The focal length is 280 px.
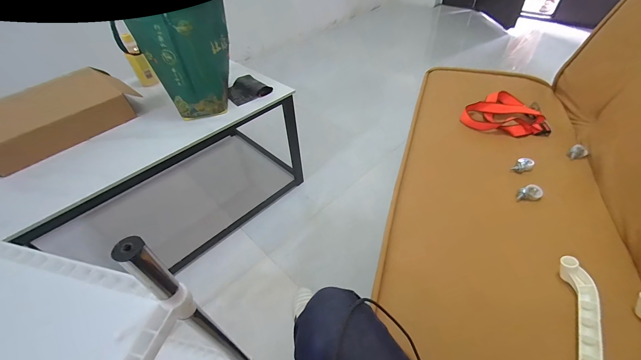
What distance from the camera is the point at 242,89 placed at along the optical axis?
953mm

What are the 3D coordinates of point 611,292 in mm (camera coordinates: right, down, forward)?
(559, 217, 531)

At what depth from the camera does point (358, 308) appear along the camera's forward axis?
393 millimetres

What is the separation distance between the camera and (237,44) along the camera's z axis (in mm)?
2230

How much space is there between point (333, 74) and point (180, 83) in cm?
209.0

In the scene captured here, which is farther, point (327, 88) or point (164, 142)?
point (327, 88)

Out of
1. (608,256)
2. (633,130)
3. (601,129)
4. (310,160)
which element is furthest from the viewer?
(310,160)

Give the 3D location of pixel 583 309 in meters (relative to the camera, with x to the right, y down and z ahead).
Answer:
(0.481, 0.237, 0.506)

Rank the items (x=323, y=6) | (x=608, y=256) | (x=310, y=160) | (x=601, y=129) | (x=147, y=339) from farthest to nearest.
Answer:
1. (x=323, y=6)
2. (x=310, y=160)
3. (x=601, y=129)
4. (x=608, y=256)
5. (x=147, y=339)

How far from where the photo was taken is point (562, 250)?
0.613m

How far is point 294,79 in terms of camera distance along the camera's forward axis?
2549mm

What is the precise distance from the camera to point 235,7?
2223mm

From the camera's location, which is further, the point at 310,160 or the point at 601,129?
the point at 310,160

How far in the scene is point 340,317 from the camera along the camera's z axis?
376mm

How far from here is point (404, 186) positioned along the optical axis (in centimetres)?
80.5

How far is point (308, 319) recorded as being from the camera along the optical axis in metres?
0.409

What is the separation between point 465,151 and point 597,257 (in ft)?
1.229

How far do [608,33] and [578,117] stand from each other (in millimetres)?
284

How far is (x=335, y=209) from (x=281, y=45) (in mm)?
1971

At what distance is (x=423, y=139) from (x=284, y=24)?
2110 millimetres

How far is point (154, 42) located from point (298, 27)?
2078 millimetres

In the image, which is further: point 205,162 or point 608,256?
point 205,162

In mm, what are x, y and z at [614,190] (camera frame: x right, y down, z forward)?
(712, 26, 670)
